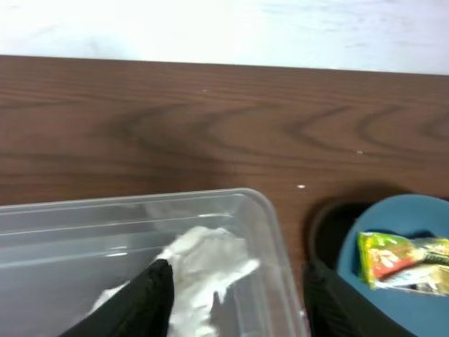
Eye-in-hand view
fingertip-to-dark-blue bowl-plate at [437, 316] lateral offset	Right: 19.2 centimetres
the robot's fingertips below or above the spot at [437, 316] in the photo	Above
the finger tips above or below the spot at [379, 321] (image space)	Above
